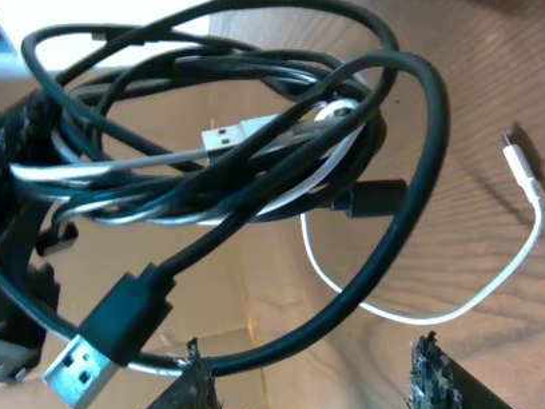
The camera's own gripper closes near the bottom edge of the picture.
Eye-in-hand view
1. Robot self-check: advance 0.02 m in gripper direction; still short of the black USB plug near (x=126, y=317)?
Nope.
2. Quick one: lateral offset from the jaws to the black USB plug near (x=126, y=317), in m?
Approximately 0.039 m to the left.
